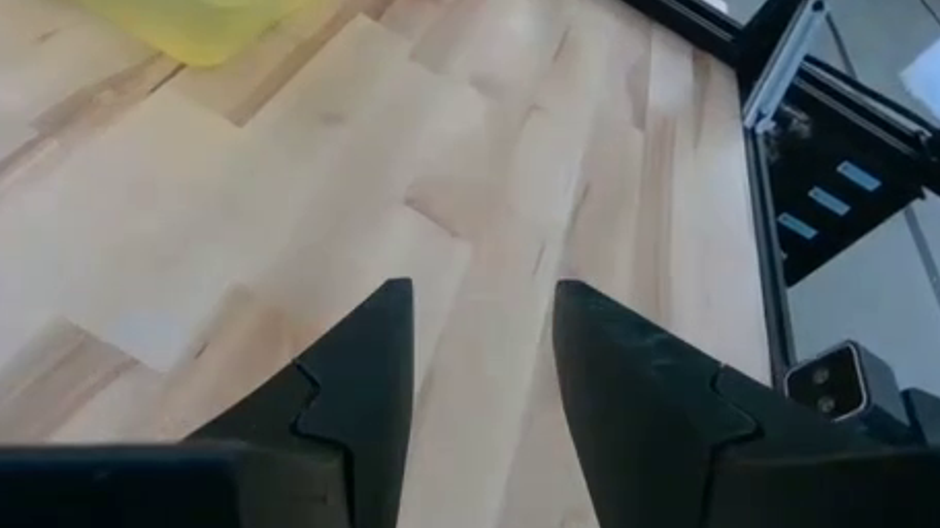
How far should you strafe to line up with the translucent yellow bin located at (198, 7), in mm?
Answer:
left 117
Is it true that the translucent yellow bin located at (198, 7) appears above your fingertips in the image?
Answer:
yes
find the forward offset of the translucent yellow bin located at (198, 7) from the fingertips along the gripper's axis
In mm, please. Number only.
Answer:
225
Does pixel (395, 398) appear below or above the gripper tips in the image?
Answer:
below
